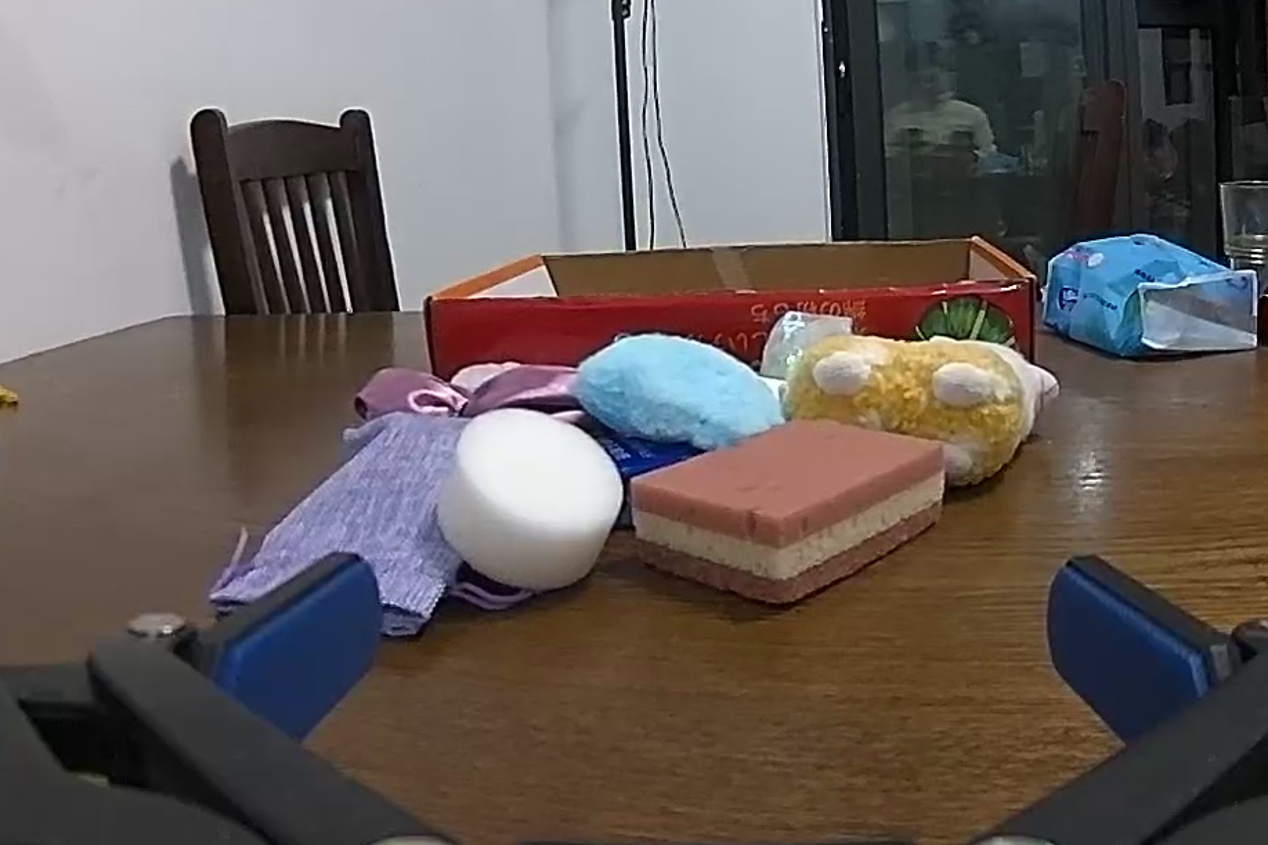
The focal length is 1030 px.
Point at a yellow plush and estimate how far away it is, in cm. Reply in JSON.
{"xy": [917, 390], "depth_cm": 41.0}
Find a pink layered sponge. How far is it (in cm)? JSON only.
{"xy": [793, 508], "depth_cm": 32.1}
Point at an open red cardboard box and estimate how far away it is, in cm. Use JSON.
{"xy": [730, 300], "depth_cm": 51.2}
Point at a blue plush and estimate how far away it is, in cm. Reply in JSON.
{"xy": [675, 390], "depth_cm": 39.2}
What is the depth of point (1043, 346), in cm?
66.9
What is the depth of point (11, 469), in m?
0.48
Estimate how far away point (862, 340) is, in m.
0.43
